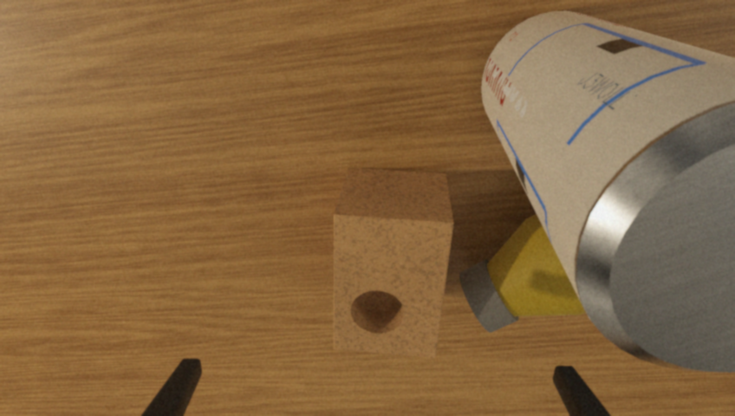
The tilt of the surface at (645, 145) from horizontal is 86°.
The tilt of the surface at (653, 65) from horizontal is 90°.
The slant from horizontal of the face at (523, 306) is 22°.
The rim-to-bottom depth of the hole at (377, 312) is 1.4 centimeters.
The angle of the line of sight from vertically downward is 28°.
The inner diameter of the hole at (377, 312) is 2.2 centimeters.
